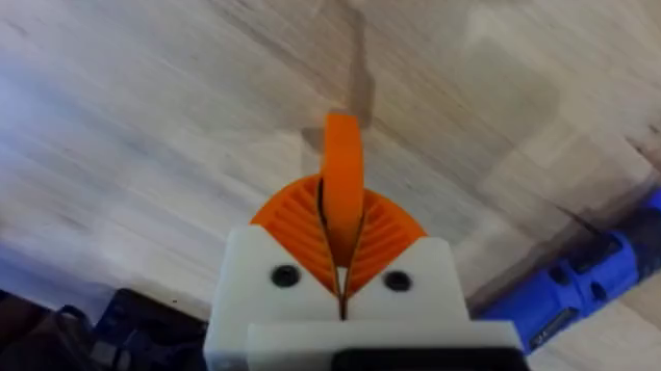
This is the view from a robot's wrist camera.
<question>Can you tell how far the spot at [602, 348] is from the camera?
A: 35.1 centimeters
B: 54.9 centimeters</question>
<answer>A</answer>
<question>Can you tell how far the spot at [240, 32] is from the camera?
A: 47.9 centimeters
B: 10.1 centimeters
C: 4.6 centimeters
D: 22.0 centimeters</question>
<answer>D</answer>
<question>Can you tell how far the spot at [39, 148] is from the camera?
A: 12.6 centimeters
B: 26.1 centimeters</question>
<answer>B</answer>
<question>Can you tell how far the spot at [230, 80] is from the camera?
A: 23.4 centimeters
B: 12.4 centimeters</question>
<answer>A</answer>
